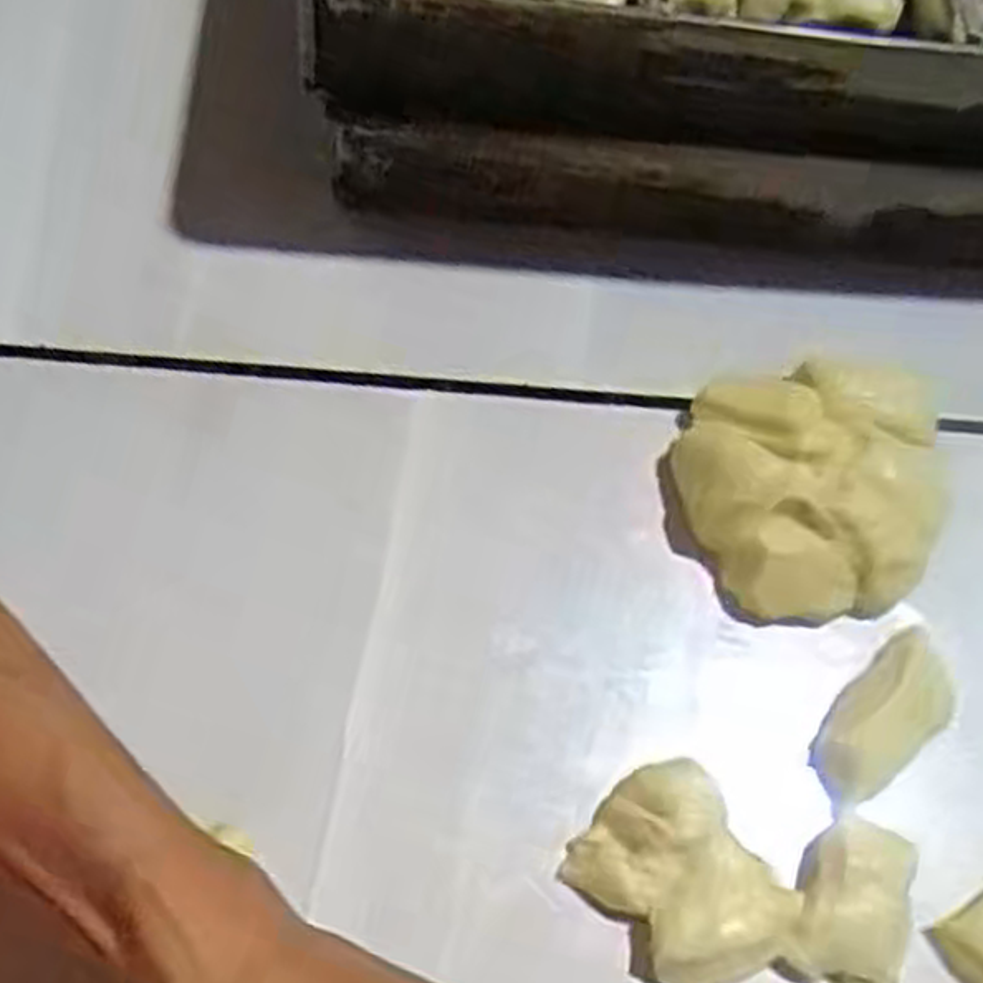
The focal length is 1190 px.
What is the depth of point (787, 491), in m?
0.433
